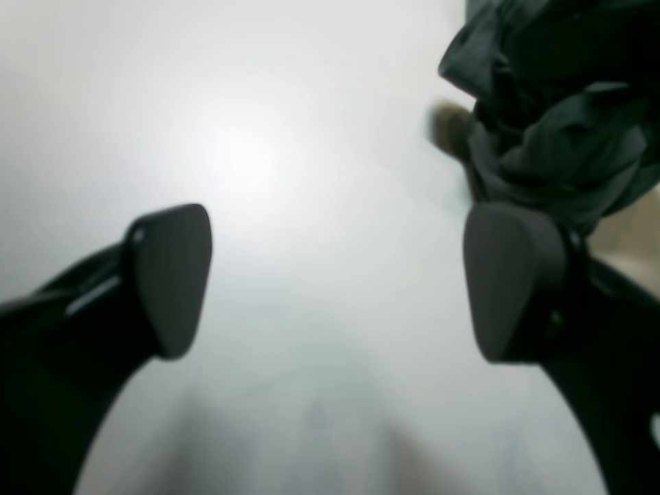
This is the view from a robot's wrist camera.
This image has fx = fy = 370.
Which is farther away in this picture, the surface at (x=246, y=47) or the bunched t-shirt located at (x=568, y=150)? The surface at (x=246, y=47).
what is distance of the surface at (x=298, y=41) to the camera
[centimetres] About 26.2 centimetres.
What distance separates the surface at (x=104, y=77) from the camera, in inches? About 8.8 inches.
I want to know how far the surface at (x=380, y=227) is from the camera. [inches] About 8.6 inches.
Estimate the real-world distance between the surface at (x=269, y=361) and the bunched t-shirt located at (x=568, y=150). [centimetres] About 17.7 centimetres.
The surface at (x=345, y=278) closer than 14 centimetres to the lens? No.
